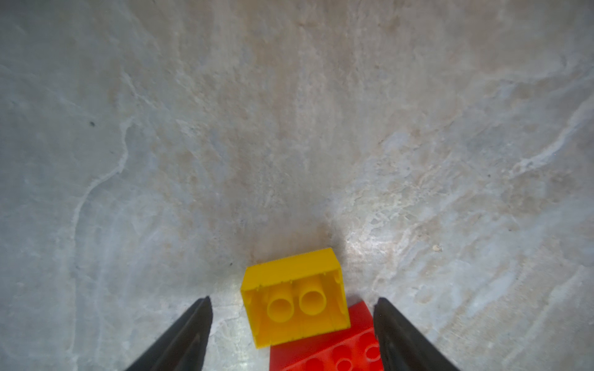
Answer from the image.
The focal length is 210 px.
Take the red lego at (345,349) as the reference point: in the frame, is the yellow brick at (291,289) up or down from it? Up.
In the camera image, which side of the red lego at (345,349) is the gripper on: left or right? Left.
